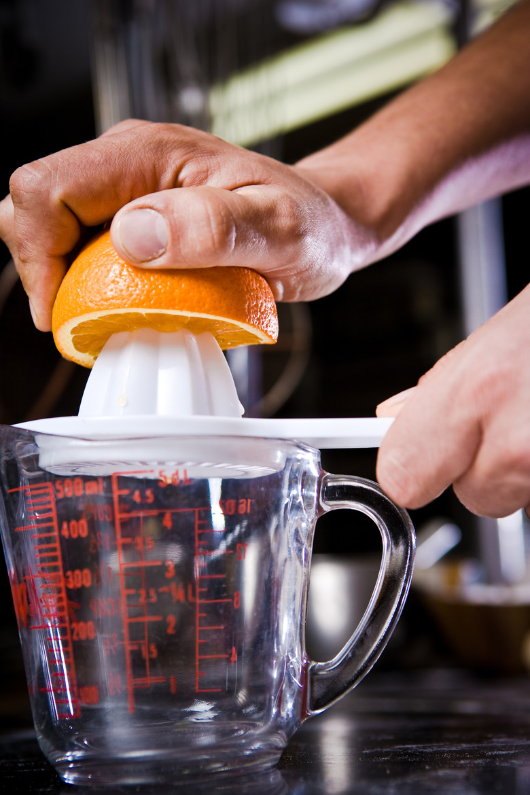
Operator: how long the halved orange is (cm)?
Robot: 7.7
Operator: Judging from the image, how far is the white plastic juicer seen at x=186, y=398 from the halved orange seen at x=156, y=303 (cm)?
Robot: 4.2
